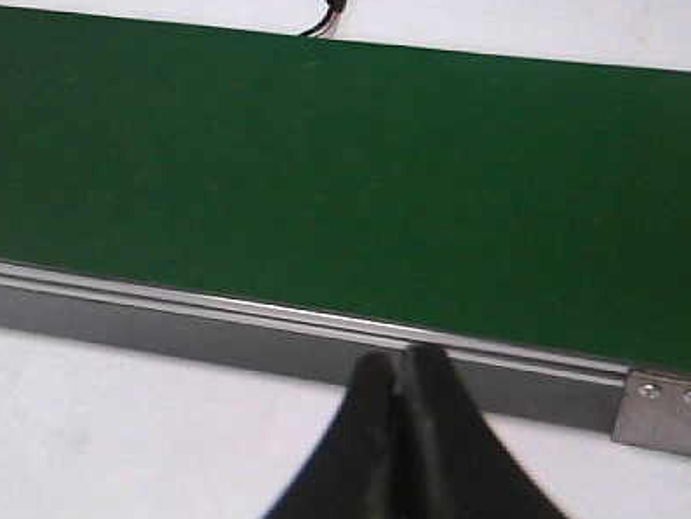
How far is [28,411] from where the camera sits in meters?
0.417

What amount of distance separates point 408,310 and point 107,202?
14.5 cm

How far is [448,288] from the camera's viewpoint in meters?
0.338

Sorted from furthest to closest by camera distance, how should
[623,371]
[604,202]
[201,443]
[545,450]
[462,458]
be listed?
[201,443]
[545,450]
[604,202]
[623,371]
[462,458]

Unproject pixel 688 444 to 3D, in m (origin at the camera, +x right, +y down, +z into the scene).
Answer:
(0.139, 0.075, 0.349)

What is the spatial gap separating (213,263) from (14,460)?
135mm

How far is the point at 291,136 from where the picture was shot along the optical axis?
1.275 ft

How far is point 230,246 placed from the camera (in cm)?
36.3

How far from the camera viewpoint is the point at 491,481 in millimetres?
81

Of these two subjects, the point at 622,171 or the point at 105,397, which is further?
the point at 105,397

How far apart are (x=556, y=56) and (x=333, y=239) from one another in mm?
211

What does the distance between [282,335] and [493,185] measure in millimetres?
109

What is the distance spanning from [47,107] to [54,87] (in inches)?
0.47

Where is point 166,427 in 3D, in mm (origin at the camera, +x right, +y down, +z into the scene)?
(-80, 75, 402)

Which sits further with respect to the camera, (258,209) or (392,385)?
(258,209)

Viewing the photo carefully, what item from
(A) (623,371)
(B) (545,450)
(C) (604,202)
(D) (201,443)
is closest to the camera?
(A) (623,371)

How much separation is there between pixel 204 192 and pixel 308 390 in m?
0.103

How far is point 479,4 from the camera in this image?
51.5 cm

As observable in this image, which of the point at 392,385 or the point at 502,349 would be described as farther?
the point at 502,349

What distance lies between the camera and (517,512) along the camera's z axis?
76mm

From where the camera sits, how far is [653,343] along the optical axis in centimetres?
31.5

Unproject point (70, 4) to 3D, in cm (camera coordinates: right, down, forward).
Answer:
(-18.0, -16.7, 56.4)

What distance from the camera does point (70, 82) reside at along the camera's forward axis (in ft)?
1.401
